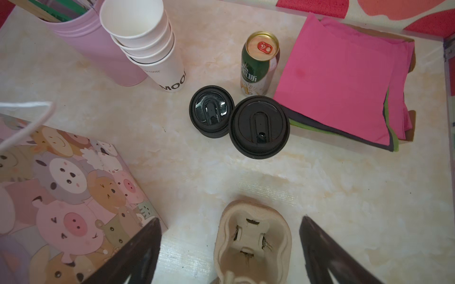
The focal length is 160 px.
Would cropping away the left half of the photo leave the napkins at 344,73 in it? Yes.
If y increases upward from the bottom of the image, is the y of the can at 258,66 minus the y of the takeout coffee at 260,126 negative or positive? Positive.
If you counted objects on each side of the photo's vertical midline, which side's count, right or left, would leave out the napkins at 344,73? Left.
